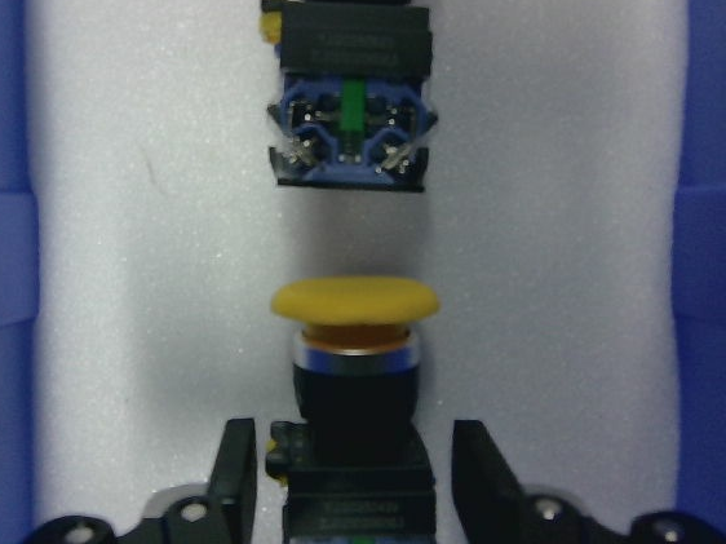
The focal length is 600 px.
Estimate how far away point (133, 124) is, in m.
0.158
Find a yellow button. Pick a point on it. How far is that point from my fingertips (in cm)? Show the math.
Where the fingertips would meet: at (362, 451), depth ≈ 16.0 cm
Yellow button: at (331, 301), depth ≈ 13.7 cm
Ahead = object depth − fingertip depth = 13.7 − 16.0 = -2.3 cm
Right of the fingertips ≈ -0.9 cm
Down from the fingertips ≈ -4.3 cm
Distance = √(ahead² + right² + down²) = √((-2.3)² + (-0.9)² + (-4.3)²) = 5.0 cm
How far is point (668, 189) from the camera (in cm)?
15.6
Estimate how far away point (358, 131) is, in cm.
12.9
